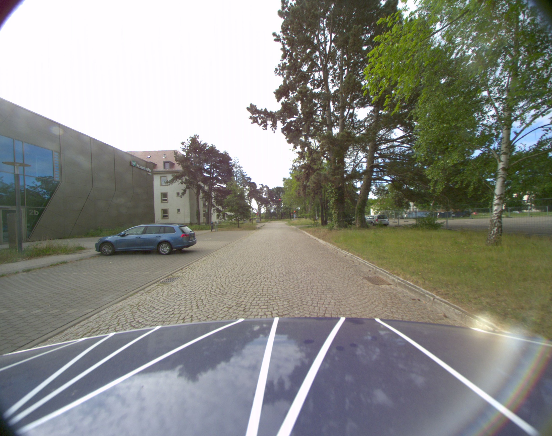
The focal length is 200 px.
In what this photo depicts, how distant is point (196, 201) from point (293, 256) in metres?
40.7

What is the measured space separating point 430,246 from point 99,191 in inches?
1095

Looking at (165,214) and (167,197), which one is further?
(167,197)

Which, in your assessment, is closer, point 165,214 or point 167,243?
point 167,243

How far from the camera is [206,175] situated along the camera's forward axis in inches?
1457

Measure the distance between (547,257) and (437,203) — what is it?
25.9ft

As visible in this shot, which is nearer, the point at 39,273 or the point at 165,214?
the point at 39,273

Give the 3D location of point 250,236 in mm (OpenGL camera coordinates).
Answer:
(-2301, -1787, -18336)

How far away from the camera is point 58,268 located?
7457 mm

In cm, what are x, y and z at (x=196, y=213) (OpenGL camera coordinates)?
(-1780, 106, -4397)

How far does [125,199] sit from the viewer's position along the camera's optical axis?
23867 millimetres

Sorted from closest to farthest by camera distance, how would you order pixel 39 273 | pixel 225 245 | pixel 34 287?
pixel 34 287 → pixel 39 273 → pixel 225 245

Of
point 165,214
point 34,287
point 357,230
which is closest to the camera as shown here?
point 34,287

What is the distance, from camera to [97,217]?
20.1 m

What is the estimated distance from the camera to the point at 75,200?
708 inches

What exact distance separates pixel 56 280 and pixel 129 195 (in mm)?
22255

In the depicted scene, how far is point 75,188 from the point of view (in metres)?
18.1

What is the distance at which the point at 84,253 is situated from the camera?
10.6 m

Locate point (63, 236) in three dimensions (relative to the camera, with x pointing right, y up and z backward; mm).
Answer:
(-18057, -1583, -16797)

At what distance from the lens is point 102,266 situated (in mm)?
7673

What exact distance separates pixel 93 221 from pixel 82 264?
15602 mm

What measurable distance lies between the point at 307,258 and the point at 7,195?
45.8 meters

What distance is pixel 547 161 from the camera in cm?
619
